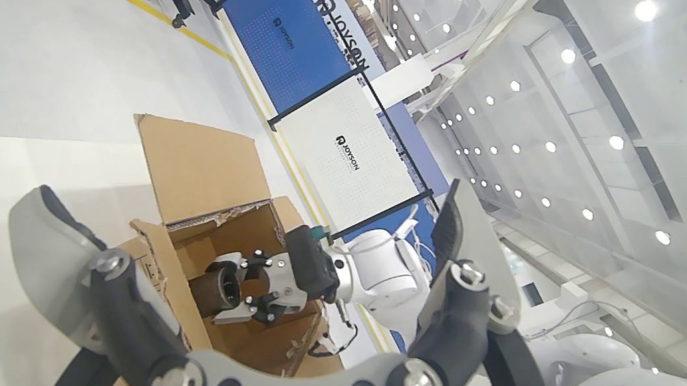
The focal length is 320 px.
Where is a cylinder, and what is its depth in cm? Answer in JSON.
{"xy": [215, 290], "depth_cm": 38.0}
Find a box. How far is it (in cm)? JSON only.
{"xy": [209, 183], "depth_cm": 41.9}
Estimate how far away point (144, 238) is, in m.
0.305
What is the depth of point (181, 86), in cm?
215.8
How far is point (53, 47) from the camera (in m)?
1.294
